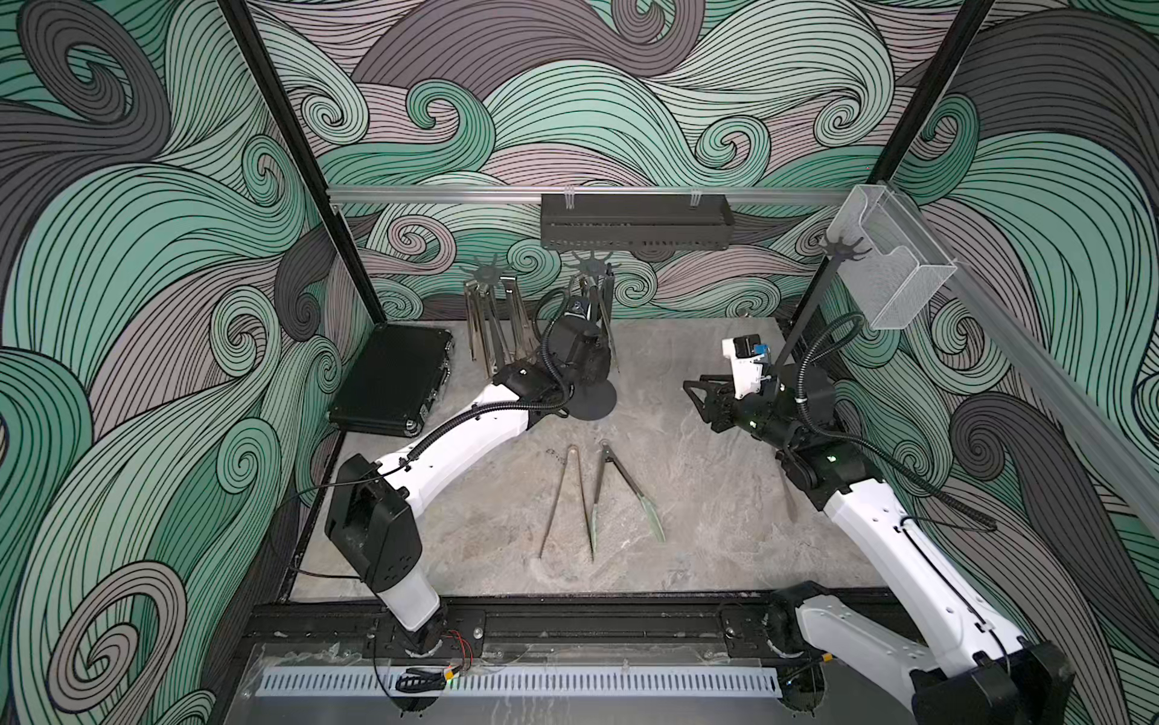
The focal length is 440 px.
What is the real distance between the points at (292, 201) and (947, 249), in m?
1.242
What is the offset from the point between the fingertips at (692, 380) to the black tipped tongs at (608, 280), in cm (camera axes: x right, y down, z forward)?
-14.0, -17.7, 3.6
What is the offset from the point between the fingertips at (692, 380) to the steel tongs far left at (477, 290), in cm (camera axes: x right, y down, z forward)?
-36.3, -15.0, -1.5
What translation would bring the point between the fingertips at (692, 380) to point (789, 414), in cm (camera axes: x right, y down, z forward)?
7.8, 3.6, -17.8
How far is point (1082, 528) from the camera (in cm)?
58.5
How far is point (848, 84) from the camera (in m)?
0.812
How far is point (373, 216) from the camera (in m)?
1.034
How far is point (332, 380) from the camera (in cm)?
104.1
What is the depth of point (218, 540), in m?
0.706
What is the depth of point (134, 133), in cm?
57.2
